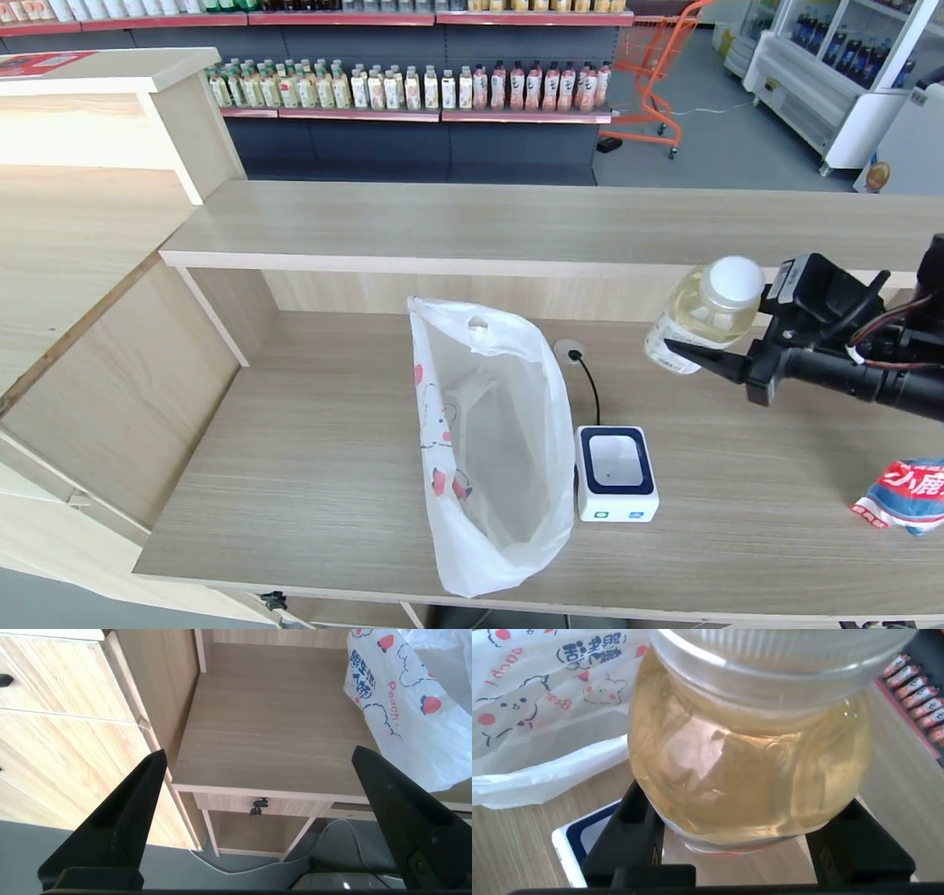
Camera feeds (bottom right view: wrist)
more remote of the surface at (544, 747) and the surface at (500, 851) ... The surface at (544, 747).
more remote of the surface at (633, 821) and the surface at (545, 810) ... The surface at (545, 810).
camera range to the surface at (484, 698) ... 27.3 centimeters.
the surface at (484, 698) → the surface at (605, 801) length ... 18.3 centimeters.
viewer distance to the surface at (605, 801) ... 34.4 centimeters.
